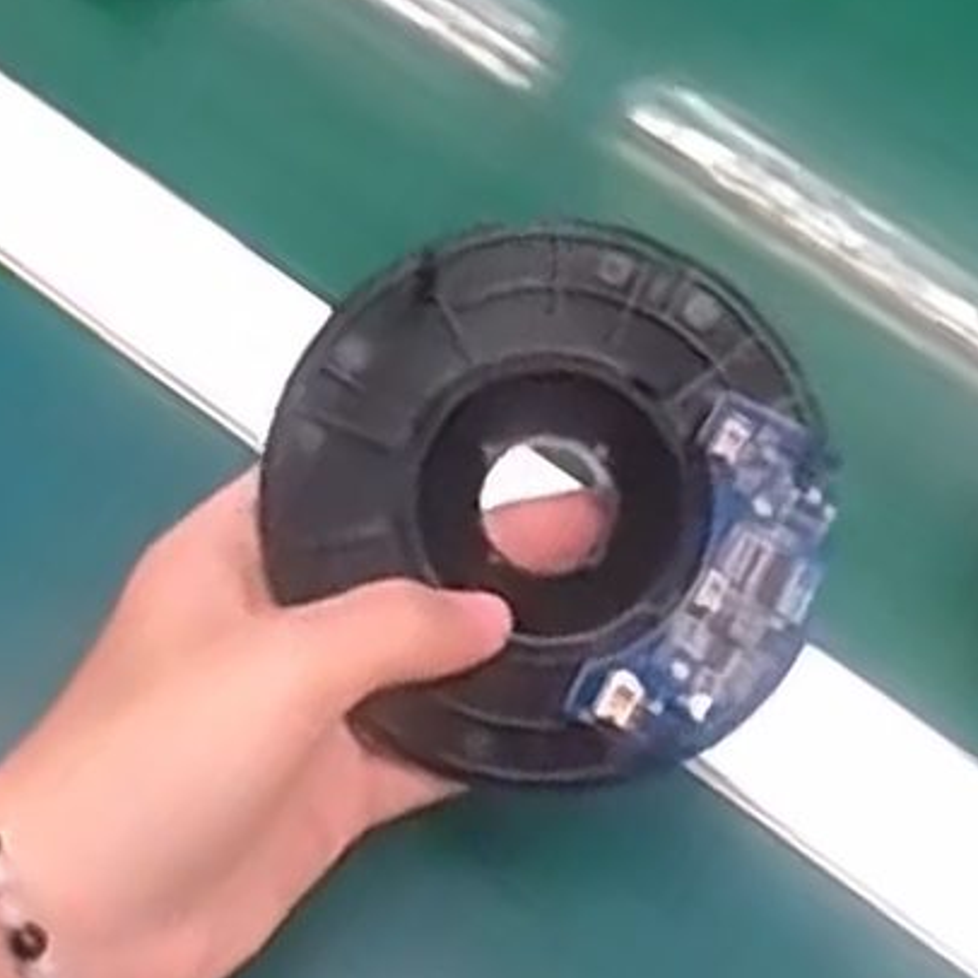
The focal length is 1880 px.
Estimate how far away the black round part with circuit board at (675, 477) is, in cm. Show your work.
Edges: (259, 503), (835, 507)
Actual span ≈ 10.7 cm
Apparent span = √((835 - 259)² + (507 - 503)²) = 576 px
Distance from the camera = focal length · actual span / apparent span = 1880 · 10.7 / 576 = 34.9 cm
